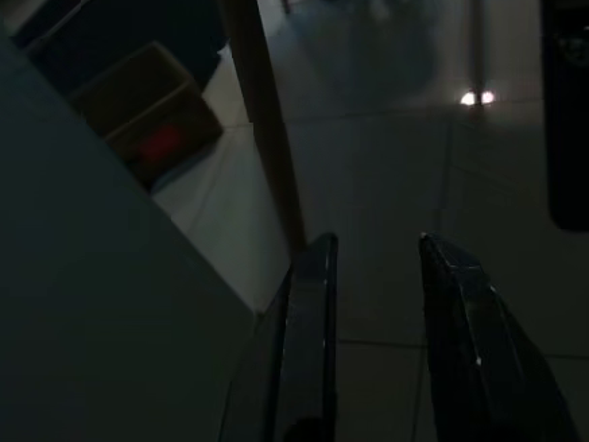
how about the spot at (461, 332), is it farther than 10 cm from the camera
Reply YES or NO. NO
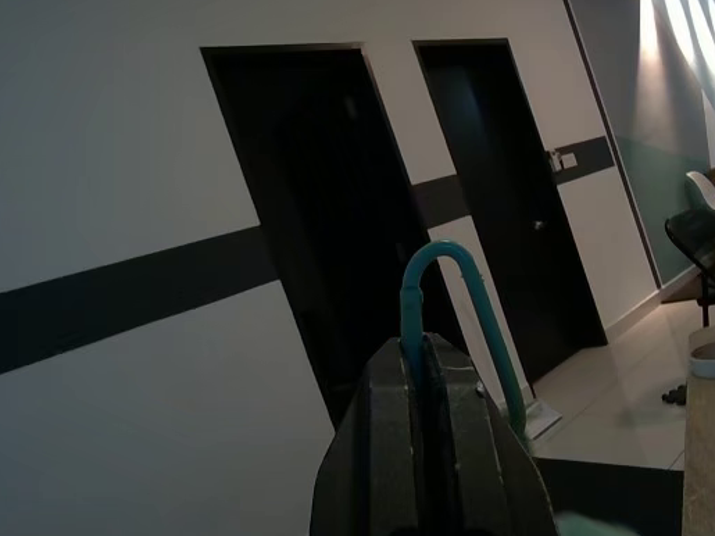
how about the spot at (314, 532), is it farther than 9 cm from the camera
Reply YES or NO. NO
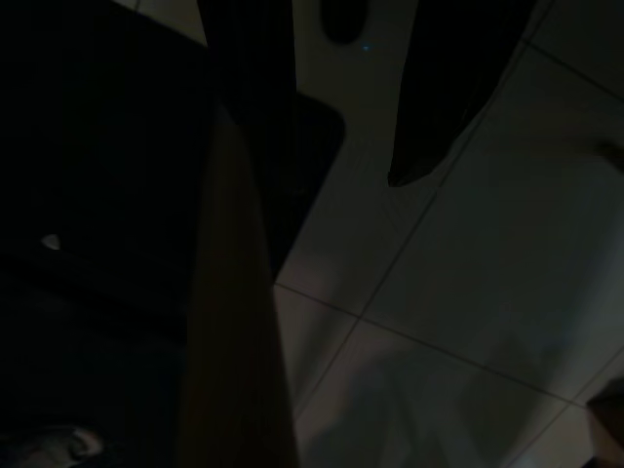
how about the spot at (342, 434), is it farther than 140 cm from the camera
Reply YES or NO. NO
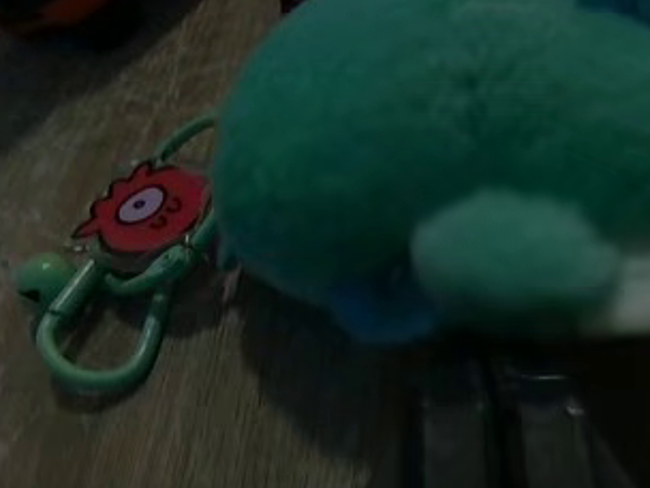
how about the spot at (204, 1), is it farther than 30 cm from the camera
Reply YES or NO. NO
